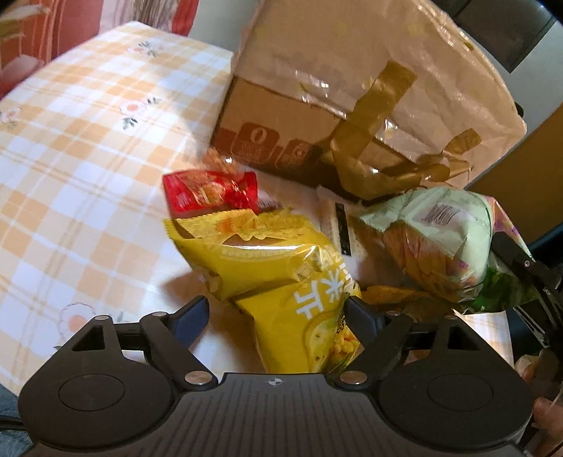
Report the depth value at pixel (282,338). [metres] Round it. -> Maybe 0.12 metres.
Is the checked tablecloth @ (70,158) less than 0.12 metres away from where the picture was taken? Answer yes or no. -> no
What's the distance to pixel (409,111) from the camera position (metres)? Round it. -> 0.18 metres.
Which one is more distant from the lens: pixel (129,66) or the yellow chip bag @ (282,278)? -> My answer is pixel (129,66).
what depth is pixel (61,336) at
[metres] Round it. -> Close to 0.12 metres.
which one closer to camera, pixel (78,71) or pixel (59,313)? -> Pixel (59,313) is closer.
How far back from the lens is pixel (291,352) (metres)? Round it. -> It's 0.12 metres away.
